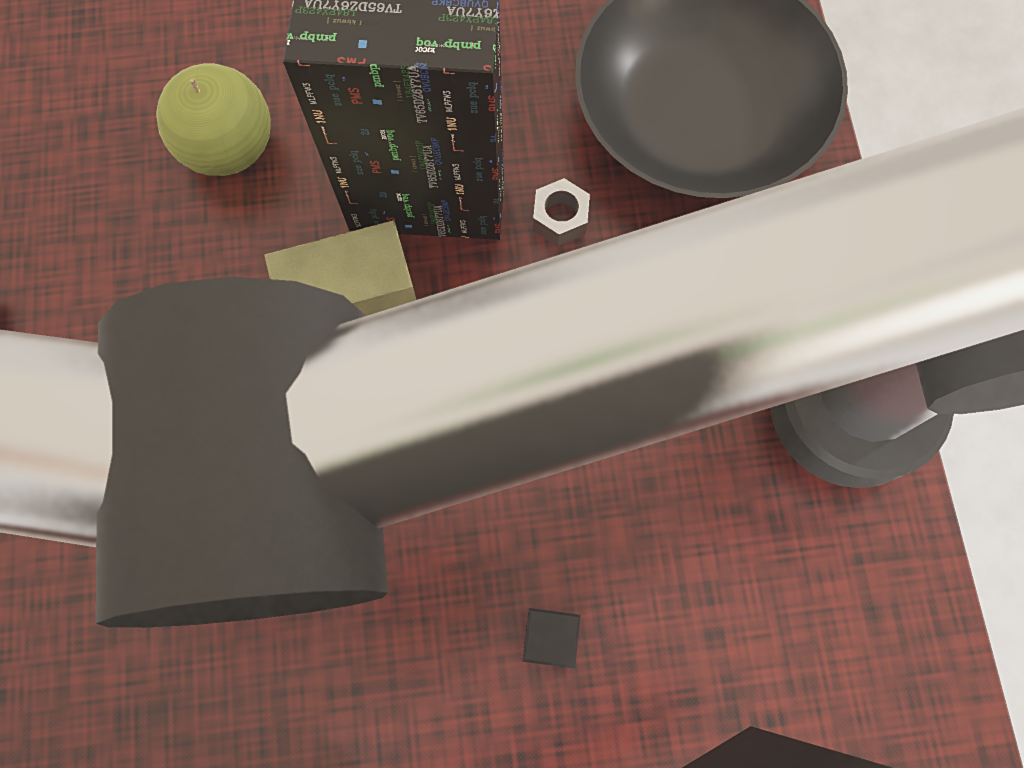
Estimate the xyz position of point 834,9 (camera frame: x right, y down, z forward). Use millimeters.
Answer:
(565, -656, 1606)

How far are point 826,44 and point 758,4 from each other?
5.2cm

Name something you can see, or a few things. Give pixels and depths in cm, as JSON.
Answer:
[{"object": "block", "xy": [551, 638], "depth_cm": 46.5}, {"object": "nut", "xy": [565, 197], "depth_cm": 55.6}]

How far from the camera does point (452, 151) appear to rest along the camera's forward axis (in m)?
0.463

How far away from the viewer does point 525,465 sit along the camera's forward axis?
223 millimetres

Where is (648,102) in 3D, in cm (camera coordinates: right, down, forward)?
(8.6, -17.8, 58.0)

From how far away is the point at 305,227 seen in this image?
561 mm

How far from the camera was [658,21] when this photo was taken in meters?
0.584

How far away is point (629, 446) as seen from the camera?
0.229 m

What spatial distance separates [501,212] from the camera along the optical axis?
556mm

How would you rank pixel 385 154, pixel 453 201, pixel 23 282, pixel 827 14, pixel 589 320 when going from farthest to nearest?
pixel 827 14
pixel 23 282
pixel 453 201
pixel 385 154
pixel 589 320

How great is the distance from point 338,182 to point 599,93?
0.176 m

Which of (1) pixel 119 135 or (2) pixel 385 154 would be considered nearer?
(2) pixel 385 154

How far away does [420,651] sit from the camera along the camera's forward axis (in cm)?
48.9

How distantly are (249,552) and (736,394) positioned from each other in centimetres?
11.8

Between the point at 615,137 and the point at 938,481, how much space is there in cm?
27.3

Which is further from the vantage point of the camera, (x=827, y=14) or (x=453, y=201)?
(x=827, y=14)

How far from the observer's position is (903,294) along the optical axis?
21.1cm
